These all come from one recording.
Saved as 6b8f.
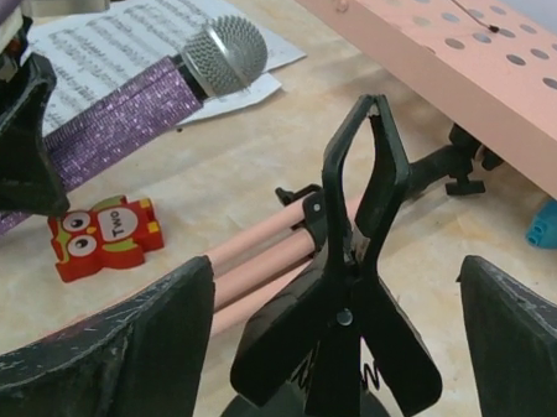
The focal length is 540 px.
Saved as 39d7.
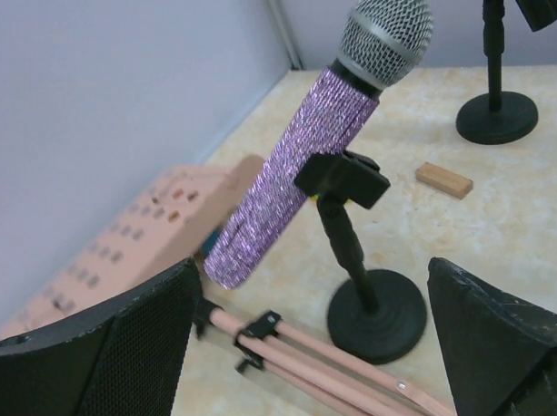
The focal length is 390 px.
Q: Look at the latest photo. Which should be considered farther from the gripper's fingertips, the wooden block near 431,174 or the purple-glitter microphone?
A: The wooden block
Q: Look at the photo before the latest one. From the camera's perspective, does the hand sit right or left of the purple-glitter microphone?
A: Right
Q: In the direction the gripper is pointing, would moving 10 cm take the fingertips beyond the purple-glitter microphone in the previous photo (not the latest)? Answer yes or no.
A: No
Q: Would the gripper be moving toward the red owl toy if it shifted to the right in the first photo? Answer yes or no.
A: No
